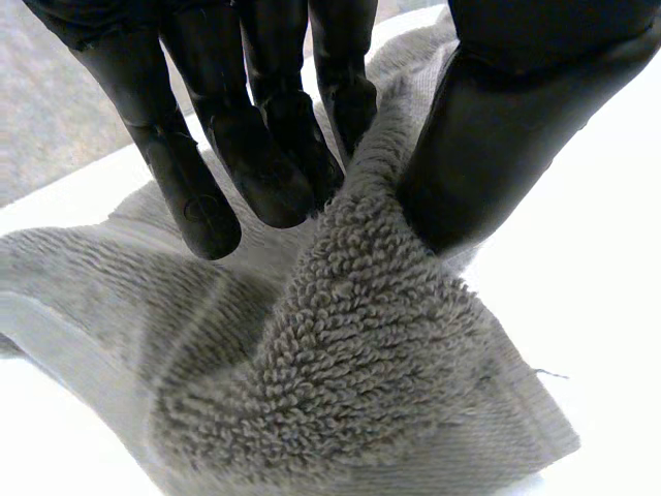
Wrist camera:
how far away is the surface at <70, 162> from the camera in this shot
A) 61.4 centimeters
B) 14.3 centimeters
C) 29.6 centimeters
D) 127.4 centimeters
Answer:
A
Along the viewing direction, how far away is the surface at <16, 187>?
A) 58.0 centimeters
B) 114.2 centimeters
Answer:
A
How far off is the surface at <586, 416> from whoever took this picture?
A) 19.9 centimeters
B) 9.1 centimeters
Answer:
A
Compute the depth of the surface at <114, 195> in camera coordinates.
A) 50.9 centimeters
B) 32.4 centimeters
C) 20.7 centimeters
D) 79.9 centimeters
Answer:
A
